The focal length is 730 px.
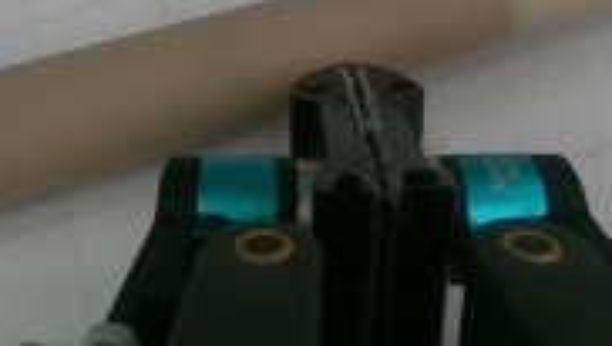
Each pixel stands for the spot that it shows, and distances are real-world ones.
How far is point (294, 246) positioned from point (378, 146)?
18mm

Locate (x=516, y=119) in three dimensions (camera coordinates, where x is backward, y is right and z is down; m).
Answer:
(-0.114, 0.032, -0.009)

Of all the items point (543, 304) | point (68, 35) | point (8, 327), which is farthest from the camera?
point (68, 35)

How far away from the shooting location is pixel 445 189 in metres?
0.07

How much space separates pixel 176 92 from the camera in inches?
3.65

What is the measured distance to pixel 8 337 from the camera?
10.7cm

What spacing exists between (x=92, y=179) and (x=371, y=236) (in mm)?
57

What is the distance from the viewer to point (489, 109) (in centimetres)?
11.5

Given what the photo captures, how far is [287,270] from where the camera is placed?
64mm

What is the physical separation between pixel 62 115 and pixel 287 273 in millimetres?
44

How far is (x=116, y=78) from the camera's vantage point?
92 millimetres

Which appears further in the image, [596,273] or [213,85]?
[213,85]

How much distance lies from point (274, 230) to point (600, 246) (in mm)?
32

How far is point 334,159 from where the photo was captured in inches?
3.00

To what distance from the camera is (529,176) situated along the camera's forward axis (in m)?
0.08

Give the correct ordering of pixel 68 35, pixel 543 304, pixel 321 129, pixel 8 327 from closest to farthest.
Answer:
pixel 543 304
pixel 321 129
pixel 8 327
pixel 68 35

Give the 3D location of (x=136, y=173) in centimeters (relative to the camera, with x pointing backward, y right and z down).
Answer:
(-11.2, -2.6, 0.0)

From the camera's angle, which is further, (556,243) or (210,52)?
(210,52)

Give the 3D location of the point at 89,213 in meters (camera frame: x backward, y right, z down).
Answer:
(-0.114, -0.034, 0.006)

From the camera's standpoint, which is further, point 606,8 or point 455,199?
point 606,8

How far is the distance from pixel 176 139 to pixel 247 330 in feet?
0.14

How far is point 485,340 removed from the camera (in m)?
0.07

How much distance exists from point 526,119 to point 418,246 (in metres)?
0.05
